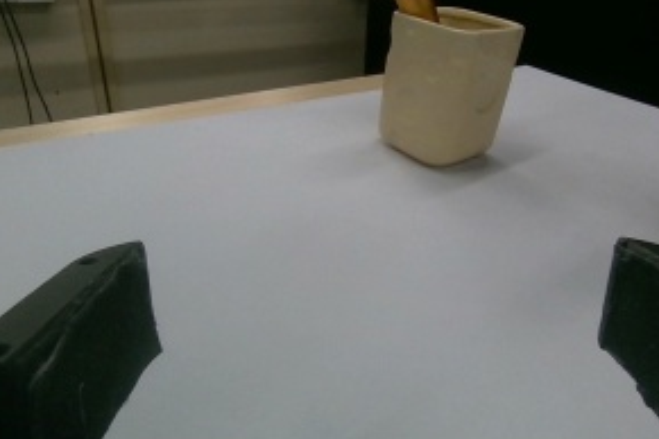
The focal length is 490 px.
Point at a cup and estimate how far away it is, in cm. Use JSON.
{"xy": [449, 64], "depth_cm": 35.3}
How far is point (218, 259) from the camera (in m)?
0.283
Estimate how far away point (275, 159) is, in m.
0.396
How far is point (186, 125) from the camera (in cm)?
44.0
